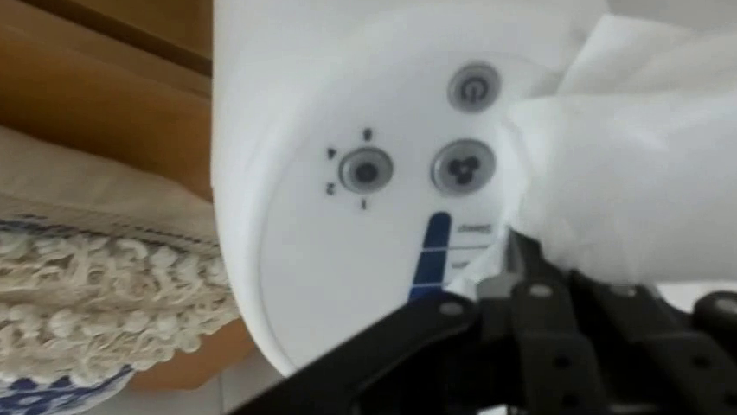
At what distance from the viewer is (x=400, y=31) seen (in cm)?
14.6

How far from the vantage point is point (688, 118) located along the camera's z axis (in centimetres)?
13.7

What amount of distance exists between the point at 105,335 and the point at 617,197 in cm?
33.3

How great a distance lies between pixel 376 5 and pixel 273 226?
0.061 metres

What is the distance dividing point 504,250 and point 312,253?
0.051 metres

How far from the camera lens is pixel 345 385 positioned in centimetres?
9.9

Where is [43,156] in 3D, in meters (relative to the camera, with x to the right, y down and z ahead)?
(-0.176, -0.028, 0.364)

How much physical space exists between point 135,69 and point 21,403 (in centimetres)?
24.1

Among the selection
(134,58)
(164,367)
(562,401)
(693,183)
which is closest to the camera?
(562,401)

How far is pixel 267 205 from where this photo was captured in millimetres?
163

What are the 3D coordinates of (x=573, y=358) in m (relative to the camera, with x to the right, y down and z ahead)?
(0.032, 0.023, 0.096)

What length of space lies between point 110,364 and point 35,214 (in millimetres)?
113

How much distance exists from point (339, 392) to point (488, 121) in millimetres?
84

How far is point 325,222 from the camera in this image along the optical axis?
16.8cm

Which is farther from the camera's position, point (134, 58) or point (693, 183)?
point (134, 58)

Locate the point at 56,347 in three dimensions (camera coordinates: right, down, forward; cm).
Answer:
(-17.6, 8.0, 37.9)

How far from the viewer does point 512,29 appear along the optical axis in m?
0.146

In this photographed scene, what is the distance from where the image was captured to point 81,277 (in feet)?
1.158

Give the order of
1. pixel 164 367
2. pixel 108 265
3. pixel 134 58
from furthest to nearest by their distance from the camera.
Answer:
pixel 164 367, pixel 134 58, pixel 108 265

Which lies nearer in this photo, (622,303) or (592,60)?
(622,303)

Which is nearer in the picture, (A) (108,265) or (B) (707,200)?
(B) (707,200)

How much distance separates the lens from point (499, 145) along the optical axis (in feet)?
0.523

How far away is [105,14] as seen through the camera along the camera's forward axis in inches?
15.63
